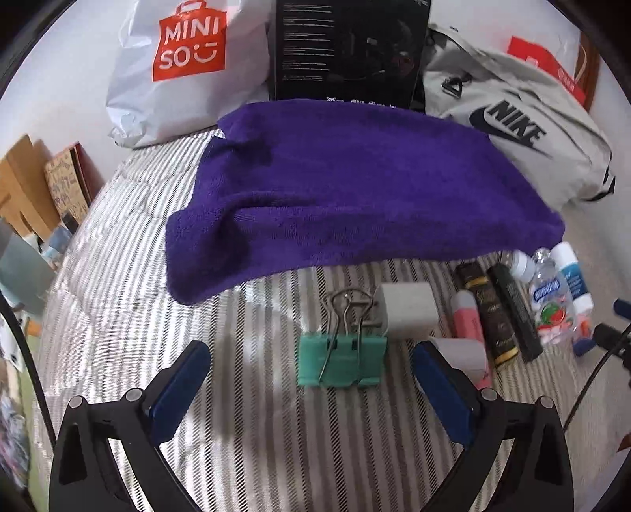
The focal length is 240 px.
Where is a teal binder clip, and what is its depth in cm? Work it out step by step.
Pixel: (331, 360)
Endpoints: (301, 336), (385, 338)
Apparent size = √((385 − 301)² + (338 − 336)²) = 84 px
Actual size ≈ 3.9 cm
Depth = focal length × actual size / apparent size = 240 × 3.9 / 84 = 11.1 cm
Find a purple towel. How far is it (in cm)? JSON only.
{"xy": [305, 182], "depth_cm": 18.2}
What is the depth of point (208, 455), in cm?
8.5
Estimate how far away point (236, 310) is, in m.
0.13
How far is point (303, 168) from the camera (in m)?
0.19
